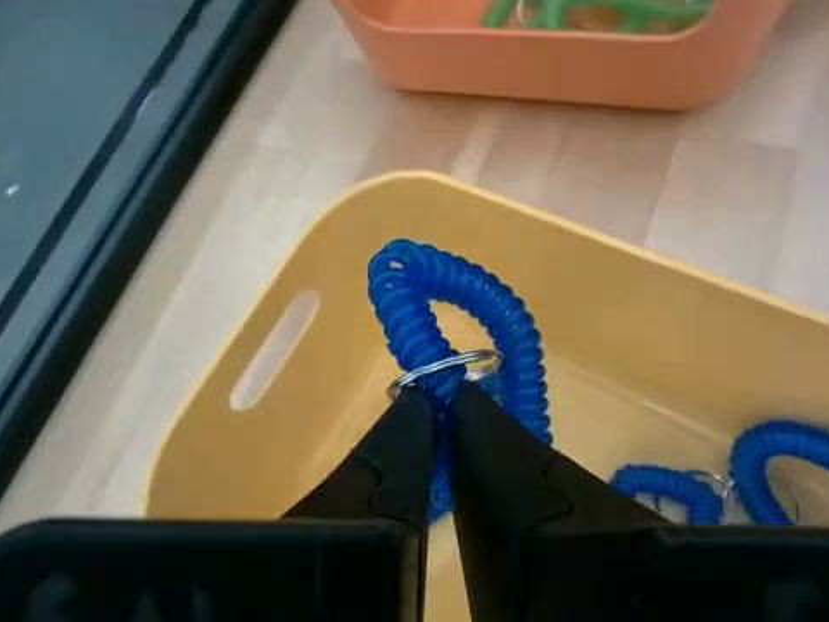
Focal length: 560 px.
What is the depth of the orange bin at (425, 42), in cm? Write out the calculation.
True span ≈ 16.9 cm
Opposite edges: (367, 55), (755, 55)
Span in the image = 755 - 367 = 388 px
Distance from the camera = focal length * true span / span in the image = 560 * 16.9 / 388 = 24.4 cm
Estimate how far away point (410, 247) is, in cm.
12.0
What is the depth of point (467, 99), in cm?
29.2
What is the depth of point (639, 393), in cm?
20.5
